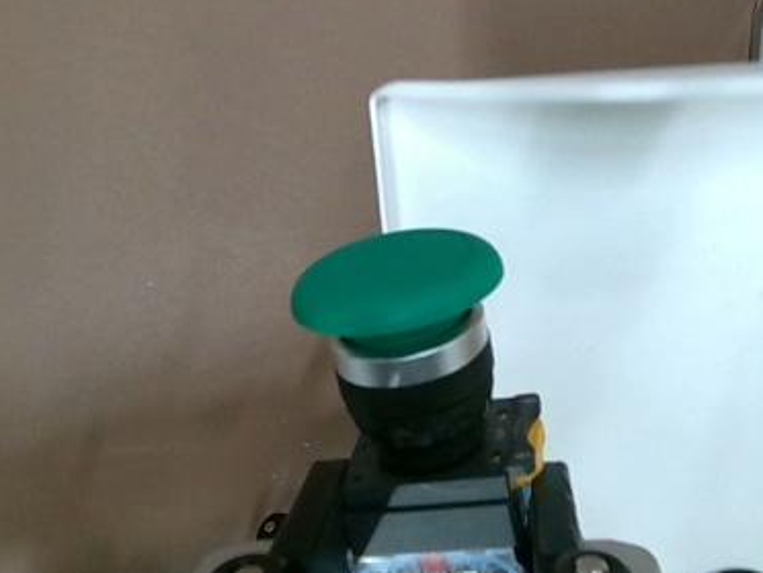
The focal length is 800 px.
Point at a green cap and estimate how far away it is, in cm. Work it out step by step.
Position in the image: (396, 292)
Edge pixels: (296, 319), (501, 268)
Apparent span = sqrt((501 - 296)**2 + (319 - 268)**2) = 211 px
Actual span ~ 3.8 cm
Distance from the camera = focal length * actual span / apparent span = 800 * 3.8 / 211 = 14.4 cm
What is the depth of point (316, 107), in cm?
34.0
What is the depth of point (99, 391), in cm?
37.6
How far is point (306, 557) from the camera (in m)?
0.124
